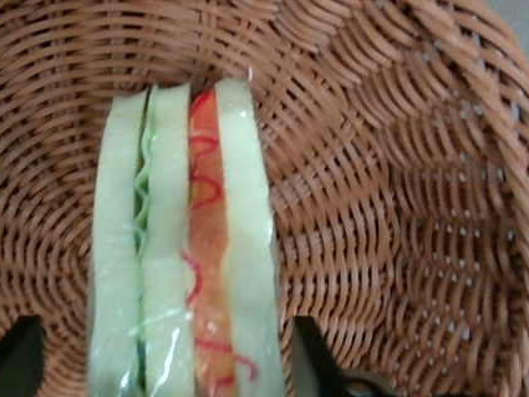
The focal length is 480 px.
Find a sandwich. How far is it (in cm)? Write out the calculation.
Position in the image: (184, 280)
Edges: (91, 272), (278, 272)
Size in pixels = 278 − 91 = 187 px
Physical size ≈ 5.1 cm
Distance from the camera = focal length × physical size / size in pixels = 480 × 5.1 / 187 = 13.1 cm
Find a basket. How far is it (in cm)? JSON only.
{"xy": [402, 118], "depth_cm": 16.4}
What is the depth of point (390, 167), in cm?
18.4
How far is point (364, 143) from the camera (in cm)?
18.0
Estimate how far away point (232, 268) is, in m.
0.125
